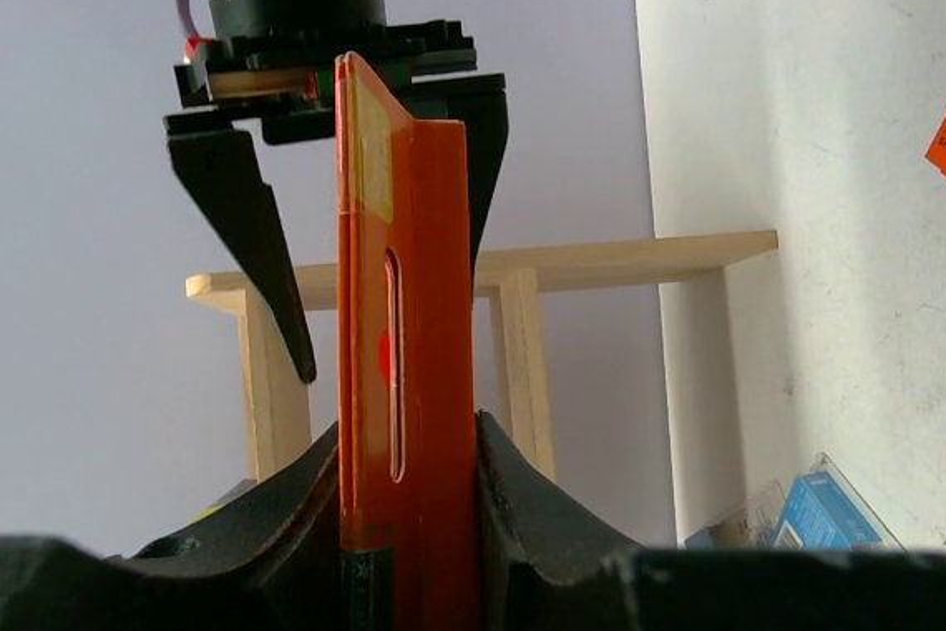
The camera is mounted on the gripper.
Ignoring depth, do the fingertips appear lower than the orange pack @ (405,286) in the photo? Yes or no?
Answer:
Yes.
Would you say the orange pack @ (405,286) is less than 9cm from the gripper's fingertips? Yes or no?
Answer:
Yes.
